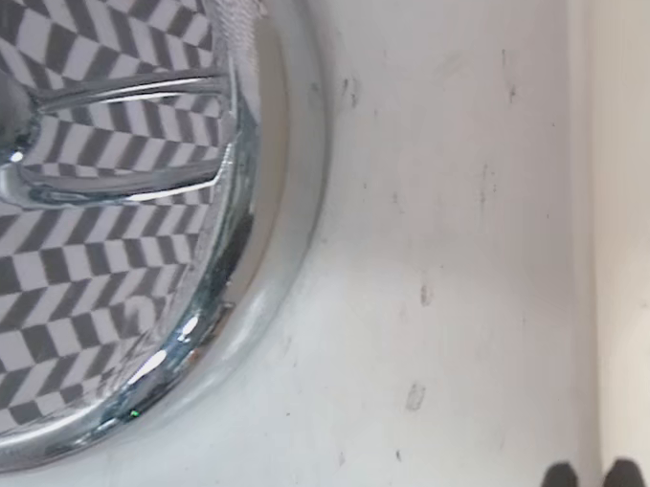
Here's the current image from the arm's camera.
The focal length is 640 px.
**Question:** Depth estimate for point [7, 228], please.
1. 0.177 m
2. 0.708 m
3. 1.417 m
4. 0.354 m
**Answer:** 1.

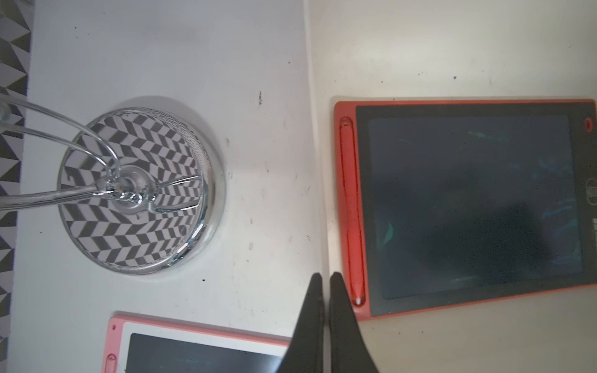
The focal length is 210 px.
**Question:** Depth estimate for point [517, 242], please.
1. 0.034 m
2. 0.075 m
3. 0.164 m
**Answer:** 3.

